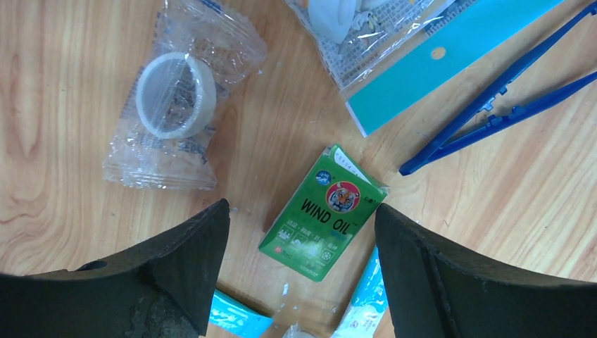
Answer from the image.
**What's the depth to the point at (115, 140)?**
13.8 cm, roughly.

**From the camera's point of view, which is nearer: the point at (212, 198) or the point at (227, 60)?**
It's the point at (227, 60).

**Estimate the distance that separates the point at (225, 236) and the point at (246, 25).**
roughly 9.3 cm

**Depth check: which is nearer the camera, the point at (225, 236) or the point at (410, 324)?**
The point at (410, 324) is closer.

